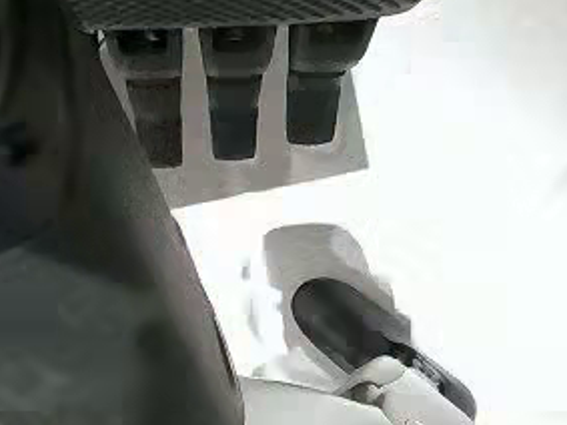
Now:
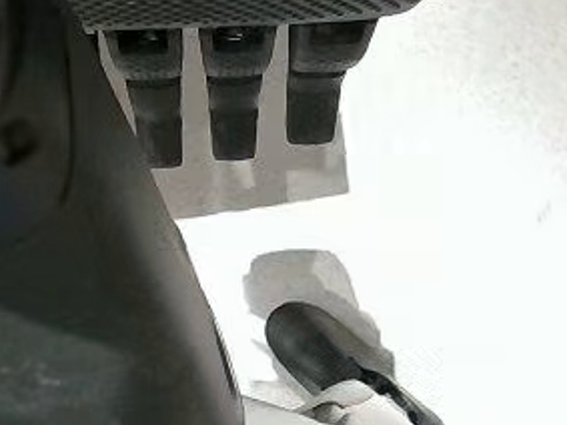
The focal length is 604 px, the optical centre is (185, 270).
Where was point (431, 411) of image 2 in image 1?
[458, 380]
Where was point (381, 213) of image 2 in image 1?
[401, 186]
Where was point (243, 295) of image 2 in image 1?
[262, 273]
